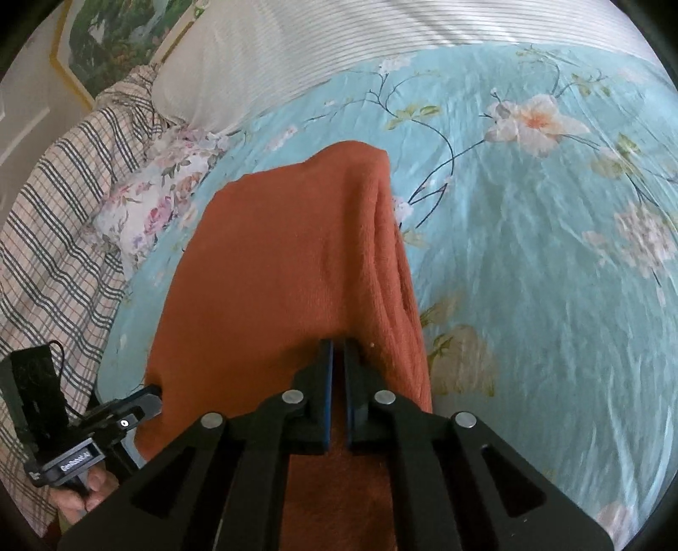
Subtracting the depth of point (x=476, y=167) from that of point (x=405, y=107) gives 8.7 centimeters.
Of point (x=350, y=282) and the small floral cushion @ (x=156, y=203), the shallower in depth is point (x=350, y=282).
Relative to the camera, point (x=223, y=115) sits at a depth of 53.4 centimeters.
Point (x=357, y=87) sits 34.3 centimeters from the camera.
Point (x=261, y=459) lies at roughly 5.0 centimeters from the camera.
